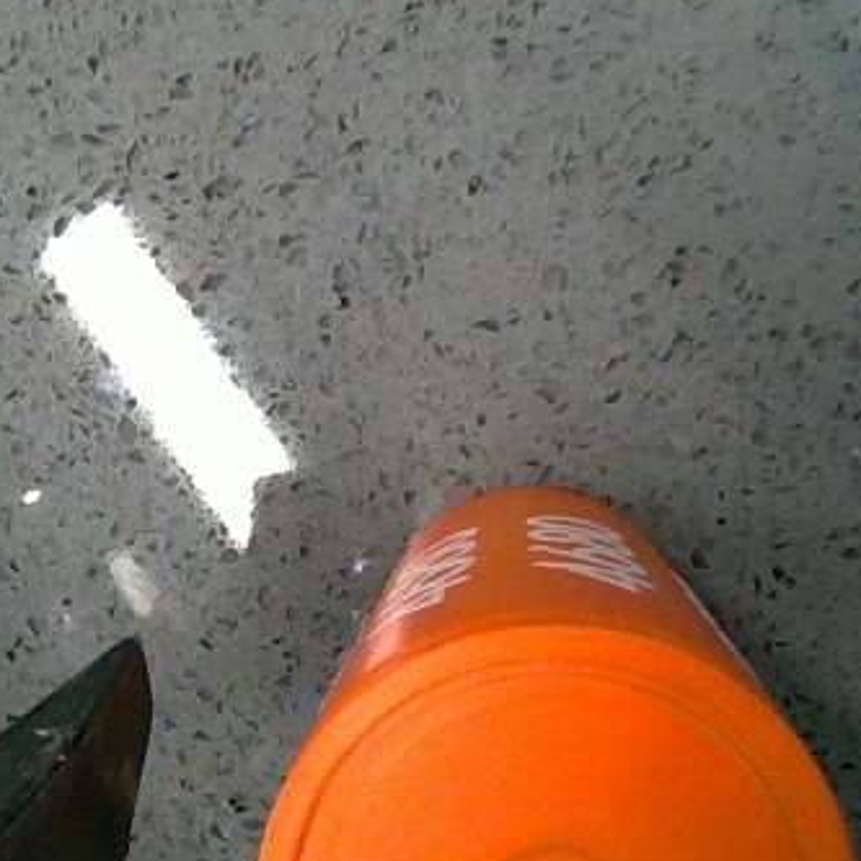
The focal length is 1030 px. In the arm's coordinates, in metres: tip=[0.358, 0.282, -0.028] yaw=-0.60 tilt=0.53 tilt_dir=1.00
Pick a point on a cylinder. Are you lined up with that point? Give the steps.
Cylinder: pixel (557, 836)
Going straight down, the gripper lands at: (547, 667)
Gap right in the image: about 0.000 m
Gap up in the image: about -0.006 m
Image right, in the arm's axes = (cos(yaw), sin(yaw)) = (cos(-0.60), sin(-0.60)) = (0.825, -0.565)
Image up, in the arm's axes = (-sin(yaw), cos(yaw)) = (0.565, 0.825)
Move = gap right * image right + gap up * image up = 0.000 * (0.825, -0.565) + (-0.006) * (0.565, 0.825) = (-0.003, -0.005) m
Goal = tip + move = (0.358, 0.282) + (-0.003, -0.005) = (0.355, 0.277) m
Length of the move = sqrt((-0.003)^2 + (-0.005)^2) = 0.006 m
Lined up (within 0.02 m)? 0.006 < 0.02, so yes
